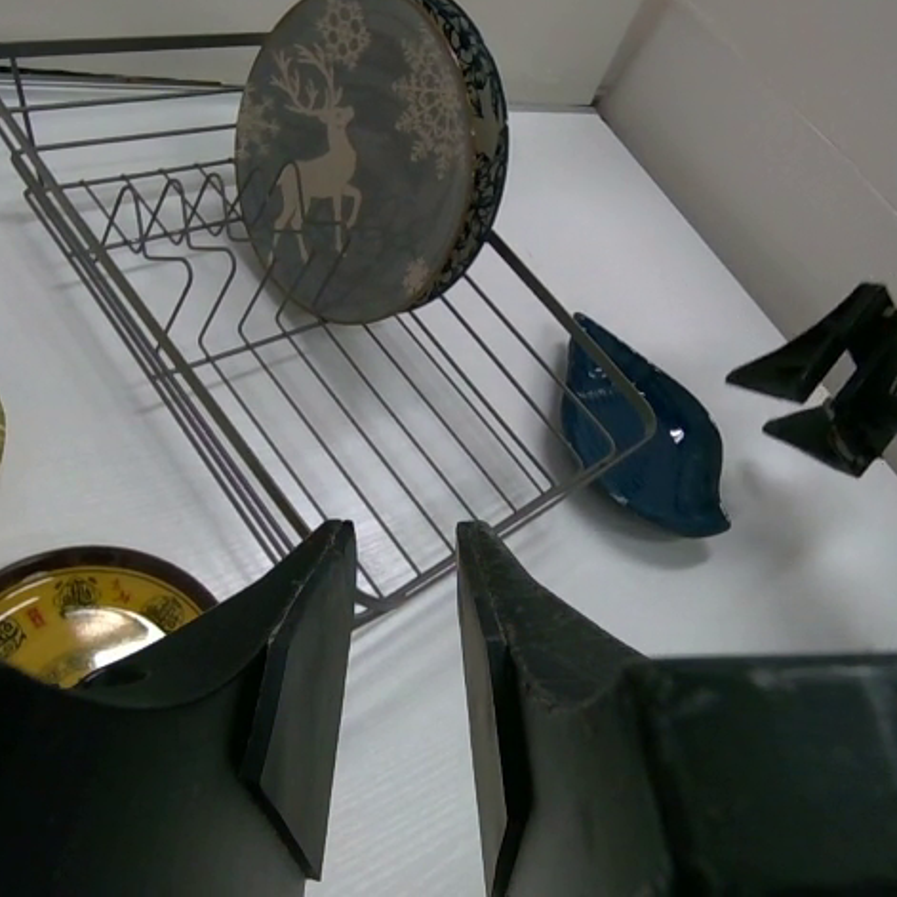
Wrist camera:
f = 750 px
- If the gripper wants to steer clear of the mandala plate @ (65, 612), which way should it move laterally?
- Right
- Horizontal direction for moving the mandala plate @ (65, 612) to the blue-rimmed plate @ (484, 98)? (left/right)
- Right
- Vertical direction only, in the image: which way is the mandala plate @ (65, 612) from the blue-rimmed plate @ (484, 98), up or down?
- Down
